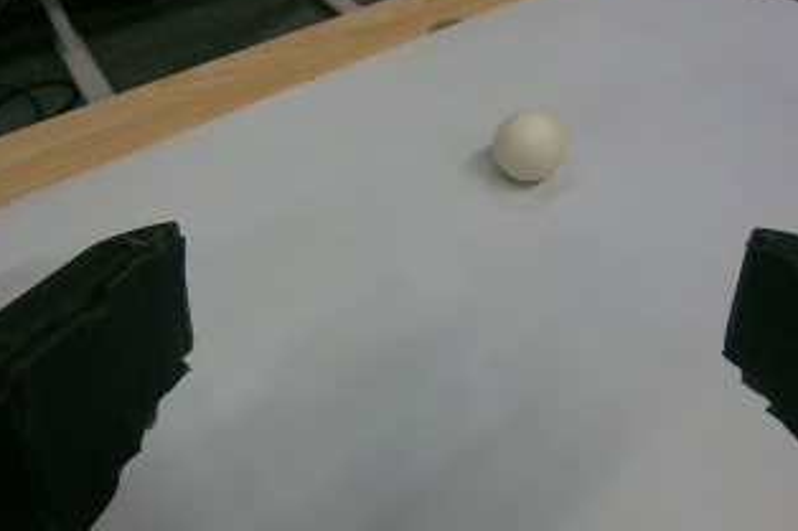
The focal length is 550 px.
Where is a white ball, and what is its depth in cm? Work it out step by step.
Position in the image: (532, 138)
Edge pixels: (504, 171), (554, 121)
Size in pixels = √((554 − 504)² + (171 − 121)²) = 71 px
Actual size ≈ 3.9 cm
Depth = focal length × actual size ÷ size in pixels = 550 × 3.9 ÷ 71 = 30.2 cm
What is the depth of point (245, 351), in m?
0.246
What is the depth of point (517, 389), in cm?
23.6
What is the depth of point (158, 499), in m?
0.204
